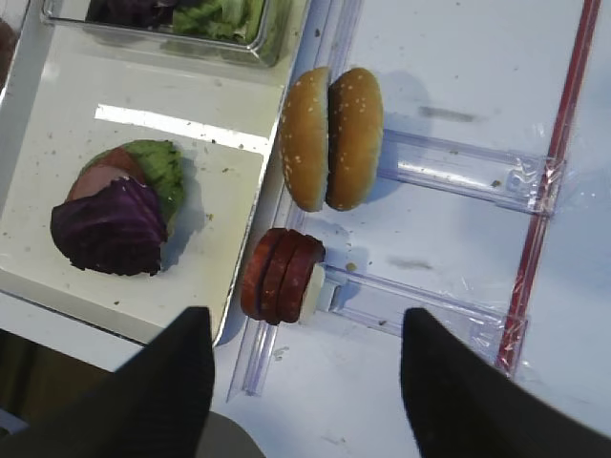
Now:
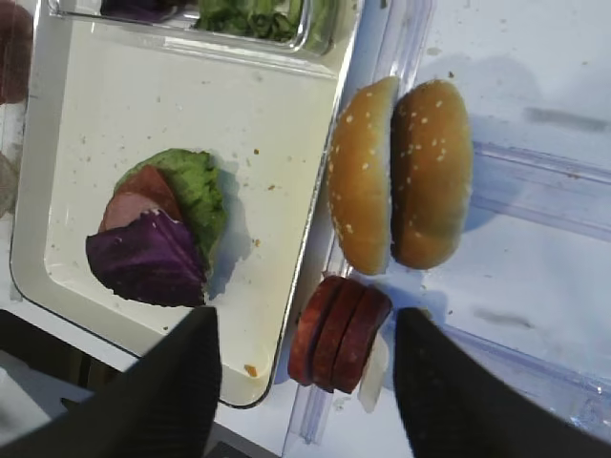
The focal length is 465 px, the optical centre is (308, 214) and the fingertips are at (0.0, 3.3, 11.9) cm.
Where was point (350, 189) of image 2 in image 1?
[299, 128]
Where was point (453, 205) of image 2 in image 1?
[371, 142]
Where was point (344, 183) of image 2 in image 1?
[294, 125]
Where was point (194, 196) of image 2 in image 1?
[158, 173]
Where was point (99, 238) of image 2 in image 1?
[67, 206]
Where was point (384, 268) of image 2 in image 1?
[322, 197]
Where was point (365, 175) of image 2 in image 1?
[310, 115]
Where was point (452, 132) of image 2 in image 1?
[369, 93]
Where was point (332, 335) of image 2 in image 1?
[280, 263]
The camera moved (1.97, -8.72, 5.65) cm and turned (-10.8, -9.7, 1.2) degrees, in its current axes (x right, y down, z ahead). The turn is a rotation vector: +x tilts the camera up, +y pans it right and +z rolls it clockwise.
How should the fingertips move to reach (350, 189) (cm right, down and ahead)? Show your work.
In image 1: (299, 128)
Lens distortion: small
Corrected for the turn = (299, 128) rotated by (10.8, 9.7, -1.2) degrees = (377, 31)
Disparity in y = 31 − 189 = -158 px
Pixels from centre = 31 − 214 = -183 px
Depth = (focal length × move down − pixels from centre × move ahead) ÷ disparity = (465 × (-8.72) − (-183) × 5.65) ÷ (-158) = (-4054.8 − (-1033.95)) ÷ (-158) = -3020.85 ÷ (-158) = 19.1 cm
Right of the camera = (x − centre x) × depth ÷ focal length = (350 − 308) × 19.1 ÷ 465 = 1.7 cm
Down from the camera = (y − centre y) × depth ÷ focal length = (189 − 214) × 19.1 ÷ 465 = -1.0 cm
From the fingertips = (right, down, depth) − fingertips = (1.7, -1.0, 19.1) − (0.0, 3.3, 11.9) = (1.7, -4.3, 7.2) cm
Between the fingers? no
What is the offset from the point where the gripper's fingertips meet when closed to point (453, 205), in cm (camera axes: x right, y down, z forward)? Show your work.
In image 1: (371, 142)
Lens distortion: small
Corrected for the turn = (371, 142) rotated by (10.8, 9.7, -1.2) degrees = (457, 41)
Disparity in y = 41 − 205 = -164 px
Pixels from centre = 41 − 214 = -173 px
Depth = (focal length × move down − pixels from centre × move ahead) ÷ disparity = (465 × (-8.72) − (-173) × 5.65) ÷ (-164) = (-4054.8 − (-977.45)) ÷ (-164) = -3077.35 ÷ (-164) = 18.8 cm
Right of the camera = (x − centre x) × depth ÷ focal length = (453 − 308) × 18.8 ÷ 465 = 5.9 cm
Down from the camera = (y − centre y) × depth ÷ focal length = (205 − 214) × 18.8 ÷ 465 = -0.4 cm
From the fingertips = (right, down, depth) − fingertips = (5.9, -0.4, 18.8) − (0.0, 3.3, 11.9) = (5.9, -3.7, 6.9) cm
Between the fingers? no
